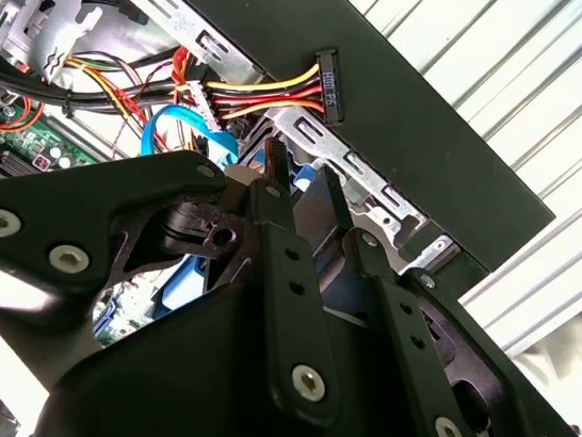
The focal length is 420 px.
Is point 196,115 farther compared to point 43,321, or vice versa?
point 196,115

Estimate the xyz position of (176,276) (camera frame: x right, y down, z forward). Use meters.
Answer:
(-0.057, 0.029, 0.209)

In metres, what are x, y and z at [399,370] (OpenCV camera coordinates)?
(0.020, 0.028, 0.080)

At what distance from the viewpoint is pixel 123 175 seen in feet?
0.300

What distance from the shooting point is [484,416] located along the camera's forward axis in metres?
0.097

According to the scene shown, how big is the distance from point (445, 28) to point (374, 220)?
196 mm

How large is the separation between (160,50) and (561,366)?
50.2 centimetres

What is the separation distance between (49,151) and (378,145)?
0.265 metres

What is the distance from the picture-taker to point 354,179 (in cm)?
19.0

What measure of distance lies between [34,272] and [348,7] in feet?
0.408

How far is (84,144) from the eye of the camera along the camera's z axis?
1.044 ft

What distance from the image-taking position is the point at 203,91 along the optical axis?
0.148 metres

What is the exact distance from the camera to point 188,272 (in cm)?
20.5

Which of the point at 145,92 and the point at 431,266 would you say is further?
the point at 145,92

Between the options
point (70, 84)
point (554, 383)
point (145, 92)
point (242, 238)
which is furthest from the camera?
point (554, 383)

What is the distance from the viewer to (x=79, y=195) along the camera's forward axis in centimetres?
8.0

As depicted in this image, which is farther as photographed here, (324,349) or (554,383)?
(554,383)

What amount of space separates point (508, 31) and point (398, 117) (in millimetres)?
220

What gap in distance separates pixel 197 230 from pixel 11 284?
0.174 ft

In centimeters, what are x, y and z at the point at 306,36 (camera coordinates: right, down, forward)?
(0.5, -6.2, 14.2)

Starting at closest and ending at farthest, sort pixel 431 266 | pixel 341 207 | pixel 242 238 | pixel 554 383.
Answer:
pixel 242 238 < pixel 341 207 < pixel 431 266 < pixel 554 383

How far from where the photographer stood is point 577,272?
1.345 feet

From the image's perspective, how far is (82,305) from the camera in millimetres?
67
